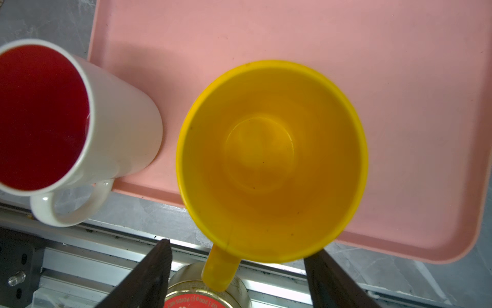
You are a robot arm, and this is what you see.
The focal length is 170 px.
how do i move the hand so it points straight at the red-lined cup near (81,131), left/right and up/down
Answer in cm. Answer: 15.4 left, 2.6 up
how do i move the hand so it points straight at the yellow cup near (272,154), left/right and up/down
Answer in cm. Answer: 3.1 right, 1.2 up
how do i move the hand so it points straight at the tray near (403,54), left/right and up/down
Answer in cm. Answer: 15.8 right, 8.9 up
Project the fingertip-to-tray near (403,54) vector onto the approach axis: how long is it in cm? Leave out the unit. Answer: 12.0
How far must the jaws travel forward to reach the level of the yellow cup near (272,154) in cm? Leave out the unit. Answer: 7.7
